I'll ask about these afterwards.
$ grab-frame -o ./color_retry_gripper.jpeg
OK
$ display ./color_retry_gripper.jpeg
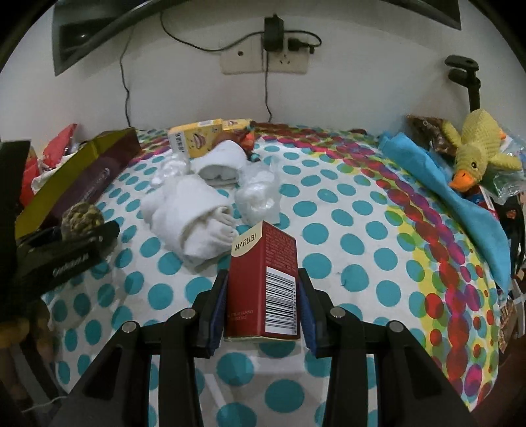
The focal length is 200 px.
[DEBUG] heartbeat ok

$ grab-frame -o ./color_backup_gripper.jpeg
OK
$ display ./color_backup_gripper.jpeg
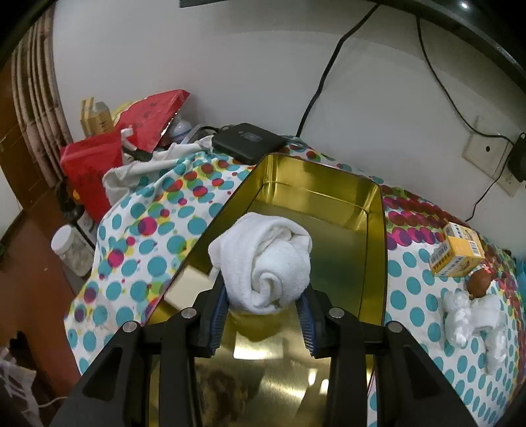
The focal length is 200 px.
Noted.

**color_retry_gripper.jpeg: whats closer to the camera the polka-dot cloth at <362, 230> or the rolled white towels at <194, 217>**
the rolled white towels

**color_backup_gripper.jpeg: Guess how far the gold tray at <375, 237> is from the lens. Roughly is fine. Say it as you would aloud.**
nineteen centimetres

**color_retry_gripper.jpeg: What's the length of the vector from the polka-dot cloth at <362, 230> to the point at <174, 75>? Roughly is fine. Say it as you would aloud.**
forty-eight centimetres

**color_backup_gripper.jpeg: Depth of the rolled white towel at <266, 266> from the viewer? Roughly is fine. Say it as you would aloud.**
nine centimetres

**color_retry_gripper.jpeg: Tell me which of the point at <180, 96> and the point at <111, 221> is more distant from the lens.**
the point at <180, 96>

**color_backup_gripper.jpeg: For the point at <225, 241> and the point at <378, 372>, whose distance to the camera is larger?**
the point at <225, 241>

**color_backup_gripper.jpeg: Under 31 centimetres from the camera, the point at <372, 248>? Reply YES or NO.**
YES

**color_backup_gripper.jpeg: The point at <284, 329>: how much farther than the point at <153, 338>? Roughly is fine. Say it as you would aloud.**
ten centimetres

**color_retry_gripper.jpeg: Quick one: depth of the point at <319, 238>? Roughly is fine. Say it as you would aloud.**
eighteen centimetres

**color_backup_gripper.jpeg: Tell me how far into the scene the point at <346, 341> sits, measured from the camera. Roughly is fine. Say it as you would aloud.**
six centimetres

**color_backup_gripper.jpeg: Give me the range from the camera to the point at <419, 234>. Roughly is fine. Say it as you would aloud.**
twenty-four centimetres

